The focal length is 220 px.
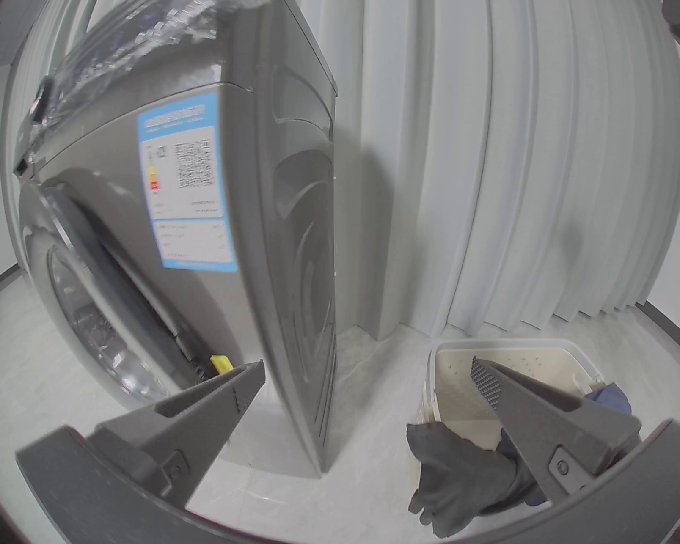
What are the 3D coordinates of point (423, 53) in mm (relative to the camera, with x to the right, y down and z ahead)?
(219, -609, 411)

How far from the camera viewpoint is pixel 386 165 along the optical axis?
1.845 feet

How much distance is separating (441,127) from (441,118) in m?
0.031

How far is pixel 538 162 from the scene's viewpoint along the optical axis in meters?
0.524

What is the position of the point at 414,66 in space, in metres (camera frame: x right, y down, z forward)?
(0.185, -0.543, 0.414)

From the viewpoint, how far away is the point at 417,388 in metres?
0.666

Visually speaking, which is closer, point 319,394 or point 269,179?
point 269,179

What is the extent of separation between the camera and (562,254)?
0.639 metres

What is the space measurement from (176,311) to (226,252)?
0.094 metres

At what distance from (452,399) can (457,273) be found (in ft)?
1.338

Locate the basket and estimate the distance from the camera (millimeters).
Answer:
(513,351), 385 millimeters

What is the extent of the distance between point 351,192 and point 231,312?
571mm

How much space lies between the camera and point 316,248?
342mm

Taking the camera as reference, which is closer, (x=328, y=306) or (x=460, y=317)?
(x=328, y=306)

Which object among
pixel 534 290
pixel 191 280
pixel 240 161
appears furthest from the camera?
pixel 534 290

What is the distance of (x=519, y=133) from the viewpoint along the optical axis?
0.457 m

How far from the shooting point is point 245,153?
4.59 inches

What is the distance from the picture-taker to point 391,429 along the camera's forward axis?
55.3 centimetres
